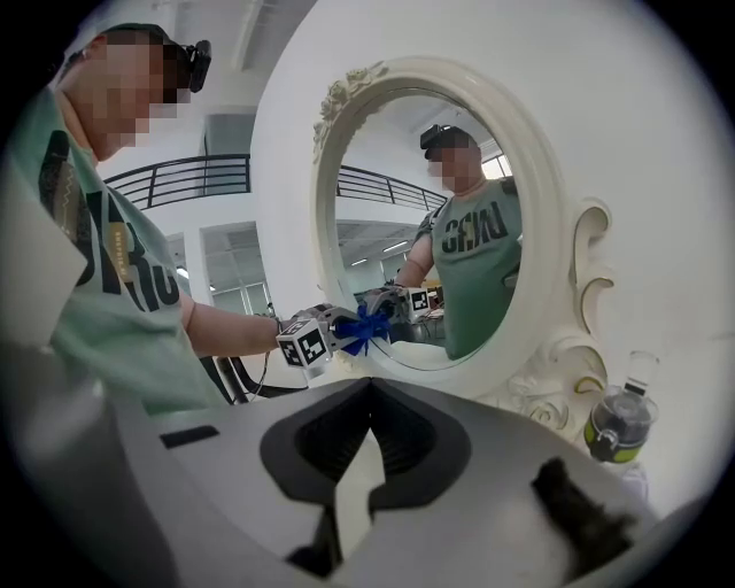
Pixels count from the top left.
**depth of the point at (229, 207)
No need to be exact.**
1.93 m

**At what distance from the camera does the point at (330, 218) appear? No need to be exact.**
0.49 m

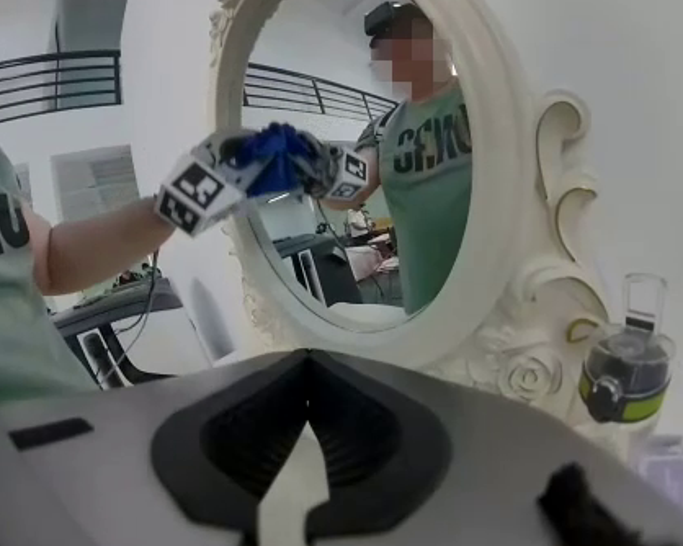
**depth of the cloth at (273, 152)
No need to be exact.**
0.34 m

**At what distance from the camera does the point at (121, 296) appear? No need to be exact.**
0.66 m

